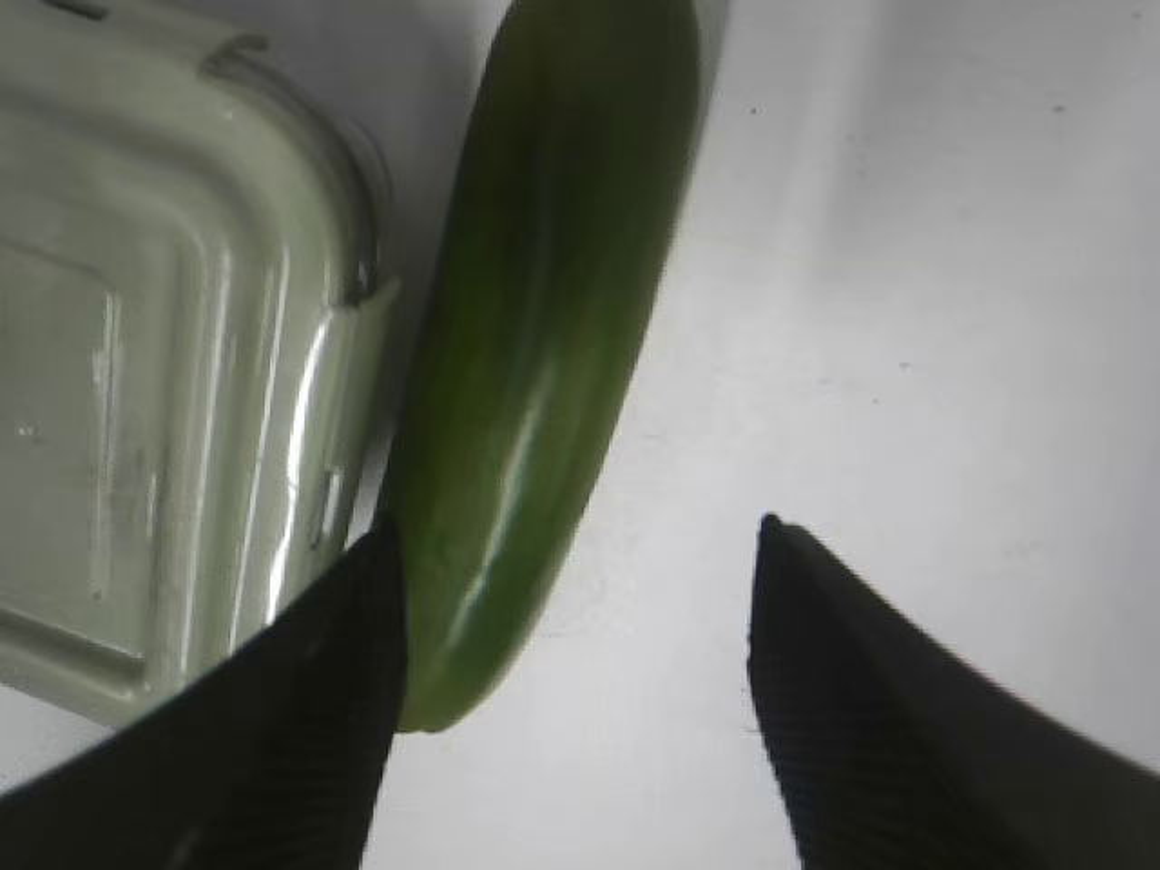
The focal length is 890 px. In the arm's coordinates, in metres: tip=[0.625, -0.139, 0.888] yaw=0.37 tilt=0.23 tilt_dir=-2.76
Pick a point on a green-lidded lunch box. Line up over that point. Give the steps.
Green-lidded lunch box: at (162, 361)
Where the gripper would land: (659, 356)
Gap right in the picture ≈ -0.078 m
Gap up in the picture ≈ 0.015 m
Picture right, in the arm's axes = (cos(yaw), sin(yaw)) = (cos(0.37), sin(0.37)) = (0.932, 0.362)
Picture up, in the arm's axes = (-sin(yaw), cos(yaw)) = (-0.362, 0.932)
Move = gap right × picture right + gap up × picture up = -0.078 × (0.932, 0.362) + 0.015 × (-0.362, 0.932) = (-0.078, -0.014) m
New position = tip + move = (0.625, -0.139) + (-0.078, -0.014) = (0.547, -0.153) m
Length of the move = √((-0.078)² + (-0.014)²) = 0.079 m
Already lined up (within 0.02 m)? 0.079 ≥ 0.02, so no
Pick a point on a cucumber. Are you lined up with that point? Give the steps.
Cucumber: at (544, 361)
Where the gripper would land: (659, 356)
Gap right in the picture ≈ -0.016 m
Gap up in the picture ≈ 0.012 m
Picture right, in the arm's axes = (cos(yaw), sin(yaw)) = (cos(0.37), sin(0.37)) = (0.932, 0.362)
Picture up, in the arm's axes = (-sin(yaw), cos(yaw)) = (-0.362, 0.932)
Move = gap right × picture right + gap up × picture up = -0.016 × (0.932, 0.362) + 0.012 × (-0.362, 0.932) = (-0.019, 0.005) m
New position = tip + move = (0.625, -0.139) + (-0.019, 0.005) = (0.606, -0.134) m
Length of the move = √((-0.019)² + 0.005²) = 0.01965 m
Lined up (within 0.02 m)? 0.01965 < 0.02, so yes
